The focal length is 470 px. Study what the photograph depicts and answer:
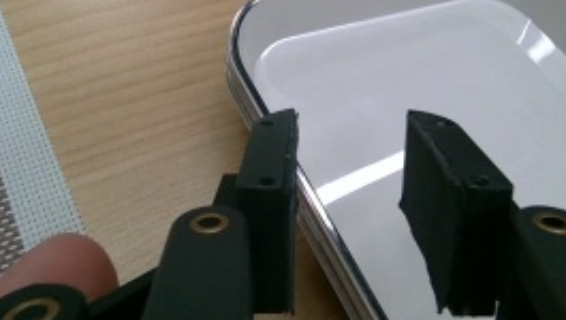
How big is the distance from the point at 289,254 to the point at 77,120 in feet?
0.324

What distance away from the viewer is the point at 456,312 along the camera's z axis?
0.079m

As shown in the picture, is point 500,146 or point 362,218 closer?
point 362,218

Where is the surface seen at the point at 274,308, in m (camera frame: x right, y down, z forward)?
(-0.001, 0.025, 0.080)

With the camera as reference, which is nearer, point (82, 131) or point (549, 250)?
point (549, 250)

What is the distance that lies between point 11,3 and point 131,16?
4.0cm

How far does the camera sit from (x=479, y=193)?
71 millimetres

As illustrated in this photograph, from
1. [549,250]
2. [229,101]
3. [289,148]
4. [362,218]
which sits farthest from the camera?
[229,101]

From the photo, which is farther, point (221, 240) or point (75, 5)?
point (75, 5)

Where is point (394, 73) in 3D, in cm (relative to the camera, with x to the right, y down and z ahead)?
(4.3, -3.4, 17.6)

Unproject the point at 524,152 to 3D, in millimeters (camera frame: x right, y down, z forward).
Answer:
(92, -3, 171)

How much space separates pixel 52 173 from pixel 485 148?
0.145 metres

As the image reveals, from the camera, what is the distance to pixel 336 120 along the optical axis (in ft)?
0.530

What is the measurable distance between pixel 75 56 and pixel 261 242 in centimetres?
11.6

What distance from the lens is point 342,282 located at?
0.100 m

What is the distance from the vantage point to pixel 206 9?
7.12 inches

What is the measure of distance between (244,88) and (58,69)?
0.238ft

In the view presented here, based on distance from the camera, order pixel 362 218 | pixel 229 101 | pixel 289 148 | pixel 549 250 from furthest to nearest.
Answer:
pixel 229 101
pixel 362 218
pixel 289 148
pixel 549 250

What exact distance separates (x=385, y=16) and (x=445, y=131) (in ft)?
0.363

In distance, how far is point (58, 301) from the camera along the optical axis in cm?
6.0

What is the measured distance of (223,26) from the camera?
0.585ft

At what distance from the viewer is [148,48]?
0.166 m

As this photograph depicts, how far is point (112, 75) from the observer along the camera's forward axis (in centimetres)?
15.7
